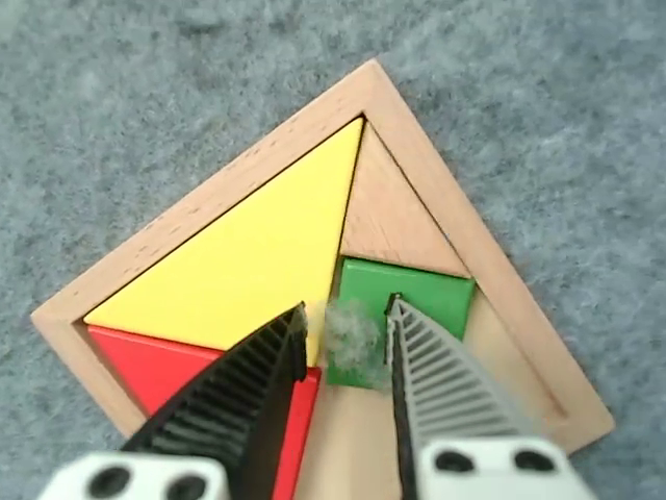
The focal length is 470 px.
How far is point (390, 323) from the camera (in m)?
0.120
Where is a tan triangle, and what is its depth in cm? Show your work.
Location: (389, 226)
Opposite edges: (341, 252), (419, 200)
Size in pixels = sqrt((419 - 341)^2 + (252 - 200)^2) = 94 px
Actual size: about 2.5 cm
Depth = focal length * actual size / size in pixels = 470 * 2.5 / 94 = 12.5 cm
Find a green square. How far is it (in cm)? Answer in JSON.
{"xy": [442, 297], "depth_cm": 12.5}
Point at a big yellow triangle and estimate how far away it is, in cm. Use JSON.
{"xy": [264, 257], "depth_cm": 12.7}
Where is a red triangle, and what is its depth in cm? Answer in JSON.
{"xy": [156, 367], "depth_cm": 13.5}
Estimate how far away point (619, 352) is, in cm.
13.4
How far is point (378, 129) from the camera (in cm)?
11.9
